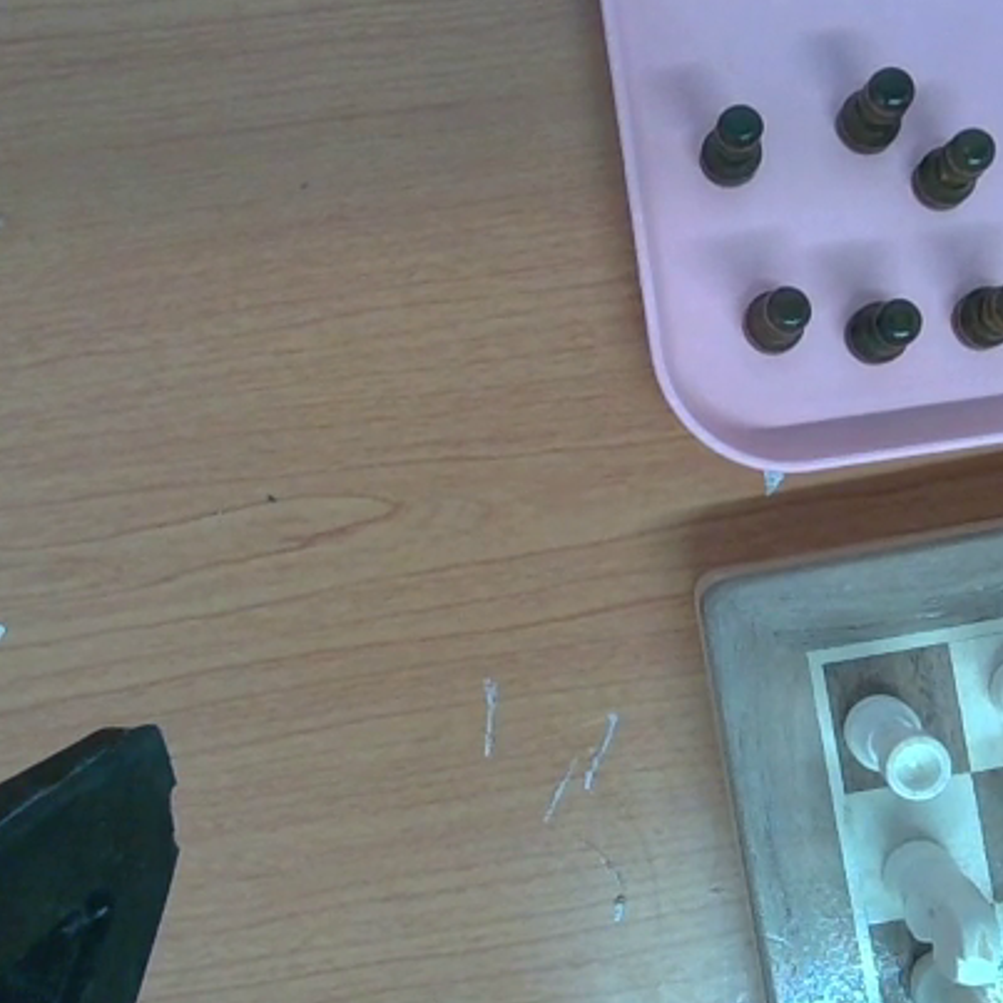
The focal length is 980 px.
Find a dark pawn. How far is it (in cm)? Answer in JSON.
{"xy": [949, 172], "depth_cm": 23.7}
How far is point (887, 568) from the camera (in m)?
0.227
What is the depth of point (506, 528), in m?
0.252
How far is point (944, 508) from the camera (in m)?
0.252
